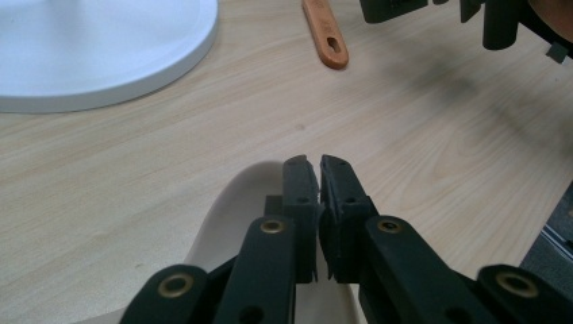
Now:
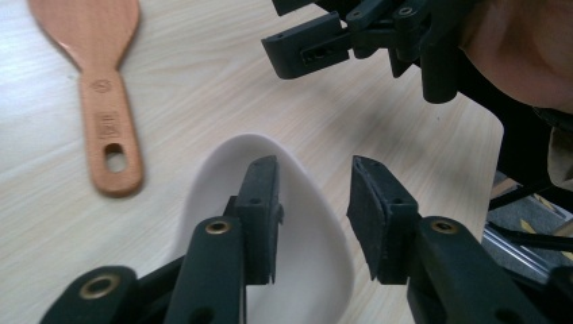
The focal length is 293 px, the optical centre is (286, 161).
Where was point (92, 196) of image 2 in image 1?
[320, 64]
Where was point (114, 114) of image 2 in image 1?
[328, 21]
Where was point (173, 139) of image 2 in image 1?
[359, 46]
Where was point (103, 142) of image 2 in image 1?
[326, 35]
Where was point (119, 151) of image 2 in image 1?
[332, 44]
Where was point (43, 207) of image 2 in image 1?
[297, 63]
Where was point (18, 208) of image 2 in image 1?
[286, 60]
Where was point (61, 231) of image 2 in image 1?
[308, 76]
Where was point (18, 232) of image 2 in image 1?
[288, 71]
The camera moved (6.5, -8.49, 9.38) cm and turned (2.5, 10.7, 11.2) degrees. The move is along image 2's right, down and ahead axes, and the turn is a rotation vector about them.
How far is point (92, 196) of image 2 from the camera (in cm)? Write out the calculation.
In image 1: (320, 64)
Lens distortion: small
With the camera's turn undone = (320, 64) rotated by (-2.5, -10.7, -11.2) degrees = (247, 78)
Shift in x = 247 - 92 = 155 px
Pixels from centre = 247 - 286 = -39 px
Depth = (focal length * move right - pixels from centre * move ahead) / shift = (293 * 6.5 - (-39) * 9.38) / 155 = (1904.5 - (-365.82)) / 155 = 2270.32 / 155 = 14.6 cm
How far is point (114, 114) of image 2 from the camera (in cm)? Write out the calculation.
In image 1: (328, 21)
Lens distortion: small
With the camera's turn undone = (328, 21) rotated by (-2.5, -10.7, -11.2) degrees = (247, 36)
Shift in x = 247 - 114 = 133 px
Pixels from centre = 247 - 286 = -39 px
Depth = (focal length * move right - pixels from centre * move ahead) / shift = (293 * 6.5 - (-39) * 9.38) / 133 = (1904.5 - (-365.82)) / 133 = 2270.32 / 133 = 17.1 cm
